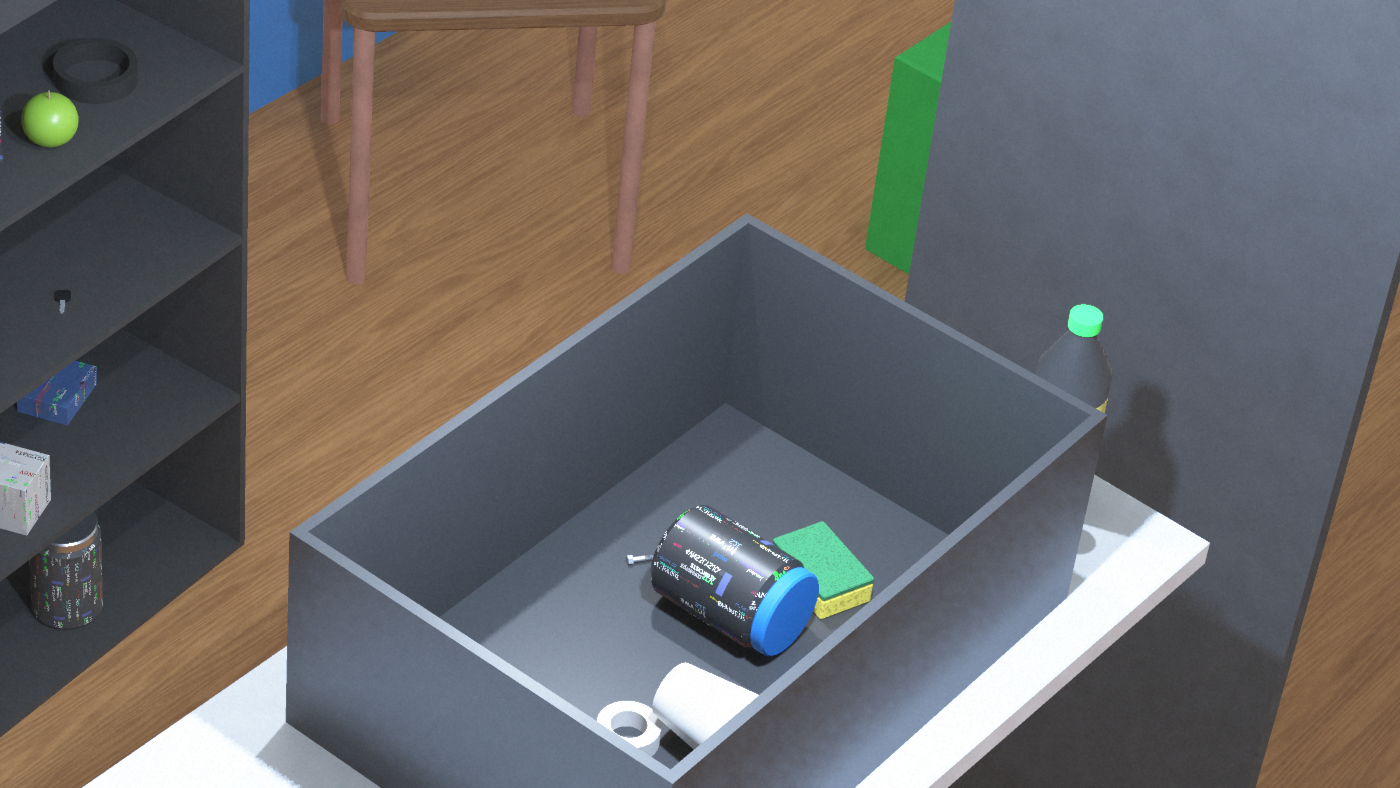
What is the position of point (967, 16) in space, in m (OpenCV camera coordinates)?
(0.265, -0.374, 3.436)

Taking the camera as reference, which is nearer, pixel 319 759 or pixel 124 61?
pixel 319 759

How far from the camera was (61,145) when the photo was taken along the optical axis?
3.822 meters

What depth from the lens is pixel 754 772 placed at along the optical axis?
274.8cm

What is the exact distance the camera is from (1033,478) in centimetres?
293.5

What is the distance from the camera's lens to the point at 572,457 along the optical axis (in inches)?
122.40

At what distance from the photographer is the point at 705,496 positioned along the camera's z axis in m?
3.203

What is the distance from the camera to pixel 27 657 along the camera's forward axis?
426.0cm

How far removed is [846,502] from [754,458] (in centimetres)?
10.0

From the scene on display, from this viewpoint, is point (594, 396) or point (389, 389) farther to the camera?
point (389, 389)

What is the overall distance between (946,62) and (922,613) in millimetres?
799

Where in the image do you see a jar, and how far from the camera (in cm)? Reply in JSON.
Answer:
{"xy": [734, 580], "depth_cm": 300.6}

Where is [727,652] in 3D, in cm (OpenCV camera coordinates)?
(2.4, 22.7, 305.0)

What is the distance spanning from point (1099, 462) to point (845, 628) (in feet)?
2.921

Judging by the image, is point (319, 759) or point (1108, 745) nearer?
point (319, 759)

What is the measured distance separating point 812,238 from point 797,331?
187.8cm

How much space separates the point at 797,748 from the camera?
9.175 feet

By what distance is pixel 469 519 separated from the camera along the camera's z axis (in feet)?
9.875
